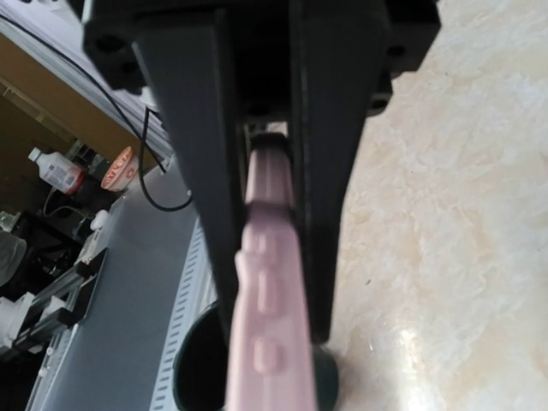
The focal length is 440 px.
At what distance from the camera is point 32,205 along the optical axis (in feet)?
13.407

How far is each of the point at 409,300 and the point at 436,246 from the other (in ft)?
0.146

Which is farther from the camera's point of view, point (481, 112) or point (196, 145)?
point (481, 112)

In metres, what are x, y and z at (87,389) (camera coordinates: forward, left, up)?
(0.564, 0.258, -0.260)

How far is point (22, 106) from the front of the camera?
5155mm

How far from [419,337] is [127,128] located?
0.727m

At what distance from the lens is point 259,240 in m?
0.086

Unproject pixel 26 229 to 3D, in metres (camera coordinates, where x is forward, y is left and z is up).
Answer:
(3.139, 1.901, -0.189)

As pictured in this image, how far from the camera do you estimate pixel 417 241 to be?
1.044 ft

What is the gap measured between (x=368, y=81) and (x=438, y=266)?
0.774 ft

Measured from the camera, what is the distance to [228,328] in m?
0.097

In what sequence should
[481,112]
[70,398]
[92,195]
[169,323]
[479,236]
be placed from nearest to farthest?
1. [479,236]
2. [481,112]
3. [169,323]
4. [70,398]
5. [92,195]

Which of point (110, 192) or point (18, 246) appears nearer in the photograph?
point (110, 192)

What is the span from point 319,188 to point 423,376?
0.212 meters

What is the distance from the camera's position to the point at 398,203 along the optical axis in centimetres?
35.5

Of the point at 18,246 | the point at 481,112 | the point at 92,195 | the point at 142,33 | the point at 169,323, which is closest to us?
the point at 142,33

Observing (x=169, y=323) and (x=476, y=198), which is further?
(x=169, y=323)

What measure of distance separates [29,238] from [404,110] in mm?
3414

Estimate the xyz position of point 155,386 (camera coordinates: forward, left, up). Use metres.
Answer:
(0.447, 0.125, -0.197)

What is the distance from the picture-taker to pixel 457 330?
0.254 m

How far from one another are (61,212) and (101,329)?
3.014 m

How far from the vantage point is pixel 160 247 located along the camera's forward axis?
2.151ft

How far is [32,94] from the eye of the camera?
1566 mm
